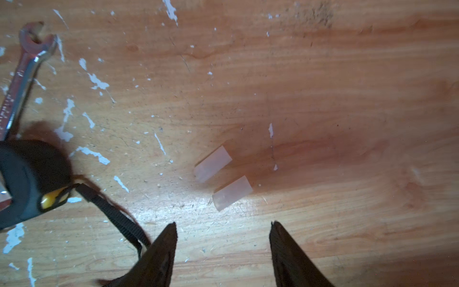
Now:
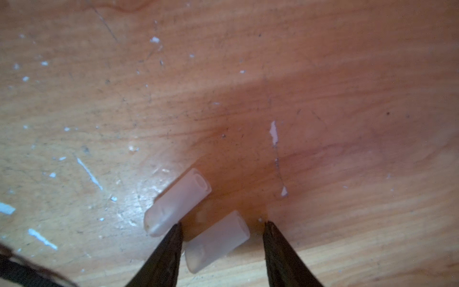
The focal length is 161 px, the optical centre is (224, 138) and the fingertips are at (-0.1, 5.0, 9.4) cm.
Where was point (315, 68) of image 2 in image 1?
[295, 96]
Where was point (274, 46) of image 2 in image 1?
[273, 82]
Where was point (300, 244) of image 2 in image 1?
[285, 206]
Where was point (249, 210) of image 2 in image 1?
[253, 177]
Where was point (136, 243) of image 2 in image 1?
[179, 193]
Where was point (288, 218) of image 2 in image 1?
[277, 185]
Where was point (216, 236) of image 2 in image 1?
[232, 190]
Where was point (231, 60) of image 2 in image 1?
[249, 87]
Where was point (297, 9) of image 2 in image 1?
[286, 65]
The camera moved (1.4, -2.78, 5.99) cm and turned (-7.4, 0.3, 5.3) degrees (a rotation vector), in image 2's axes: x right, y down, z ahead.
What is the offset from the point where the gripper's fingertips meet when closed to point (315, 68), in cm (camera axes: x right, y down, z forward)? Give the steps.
In image 1: (295, 96)
Lens distortion: small
Corrected for the turn = (295, 96) rotated by (7.4, -0.3, -5.3) degrees = (292, 66)
Shift in x = 292 - 315 = -23 px
Pixels from centre = 292 - 224 = 68 px
Depth = (focal length * move right - pixels from centre * move ahead) / shift = (161 * 1.4 - 68 * 5.99) / (-23) = (225.4 - 407.32) / (-23) = -181.92 / (-23) = 7.9 cm
Right of the camera ≈ 4.5 cm
Down from the camera ≈ -3.2 cm
Offset = (right, down, depth) - fingertips = (4.5, -3.2, 7.9) - (-0.1, 5.0, 9.4) = (4.6, -8.2, -1.5) cm
Between the fingers? no
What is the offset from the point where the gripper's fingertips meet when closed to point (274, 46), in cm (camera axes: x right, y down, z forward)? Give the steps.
In image 1: (273, 82)
Lens distortion: small
Corrected for the turn = (273, 82) rotated by (7.4, -0.3, -5.3) degrees = (268, 53)
Shift in y = 53 - 46 = 7 px, too small to triangulate
Depth by eye ≈ 8.0 cm
Right of the camera ≈ 2.5 cm
Down from the camera ≈ -4.3 cm
Offset = (right, down, depth) - fingertips = (2.5, -4.3, 8.0) - (-0.1, 5.0, 9.4) = (2.6, -9.3, -1.4) cm
Between the fingers? no
